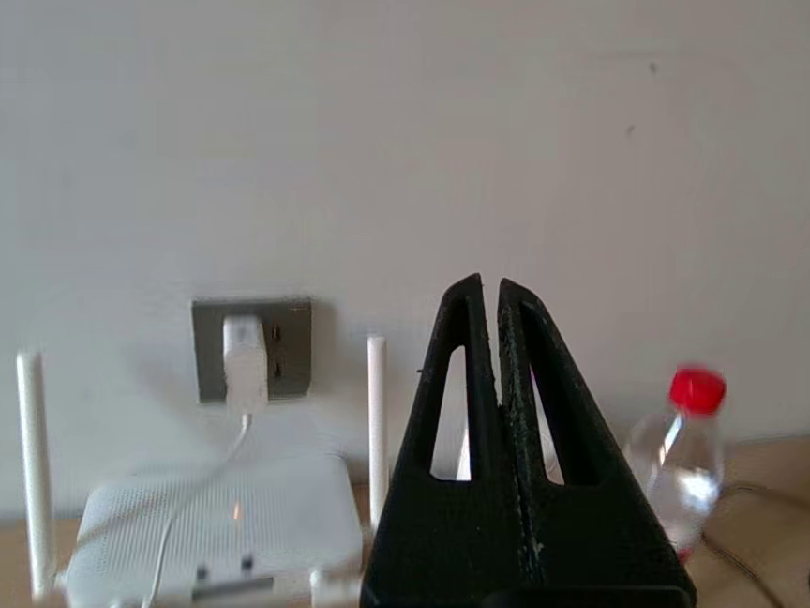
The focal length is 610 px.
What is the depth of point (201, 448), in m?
0.52
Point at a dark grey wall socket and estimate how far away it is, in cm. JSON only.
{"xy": [284, 314], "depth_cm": 48.7}
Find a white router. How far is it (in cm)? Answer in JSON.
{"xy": [263, 538], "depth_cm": 48.0}
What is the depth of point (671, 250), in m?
0.56
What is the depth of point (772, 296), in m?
0.61
